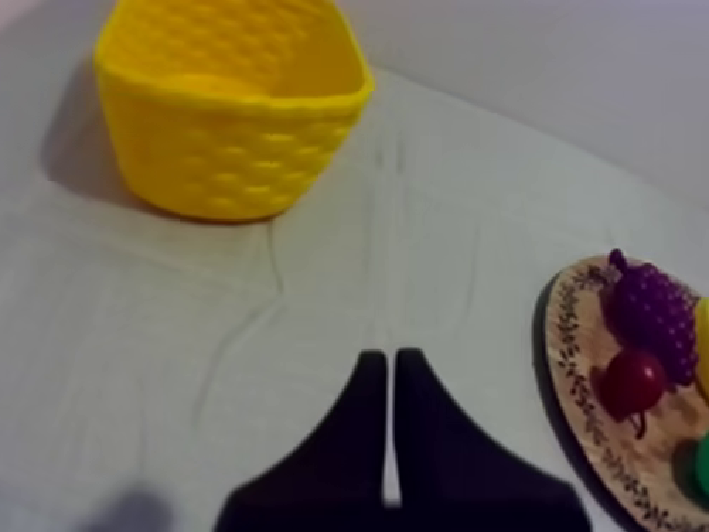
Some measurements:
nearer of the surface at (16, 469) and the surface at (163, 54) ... The surface at (16, 469)
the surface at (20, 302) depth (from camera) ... 0.302 m
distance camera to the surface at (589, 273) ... 0.486 m
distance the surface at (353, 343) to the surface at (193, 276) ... 0.118 m
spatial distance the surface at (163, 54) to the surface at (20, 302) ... 0.280 m
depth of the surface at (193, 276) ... 0.365 m
